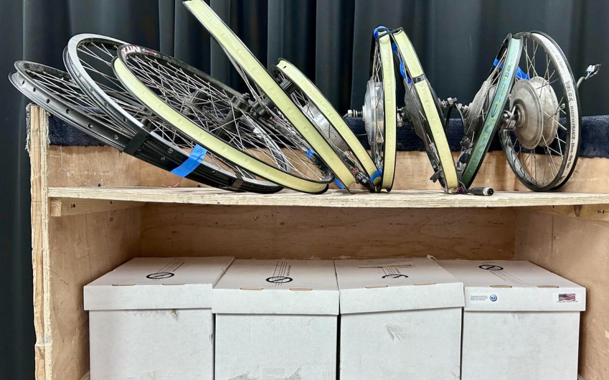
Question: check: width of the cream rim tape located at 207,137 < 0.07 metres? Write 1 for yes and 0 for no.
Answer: 1

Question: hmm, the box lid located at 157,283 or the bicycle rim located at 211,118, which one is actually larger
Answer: The bicycle rim is bigger in reality.

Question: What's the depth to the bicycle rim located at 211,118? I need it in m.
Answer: Around 1.224 metres.

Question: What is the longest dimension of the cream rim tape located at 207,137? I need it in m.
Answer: 0.530 metres end to end.

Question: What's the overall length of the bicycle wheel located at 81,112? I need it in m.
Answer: It comes to about 0.502 metres.

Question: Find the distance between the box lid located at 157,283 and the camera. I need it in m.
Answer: Depth: 1.100 metres.

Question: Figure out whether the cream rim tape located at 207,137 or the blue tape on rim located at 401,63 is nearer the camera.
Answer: That's the cream rim tape.

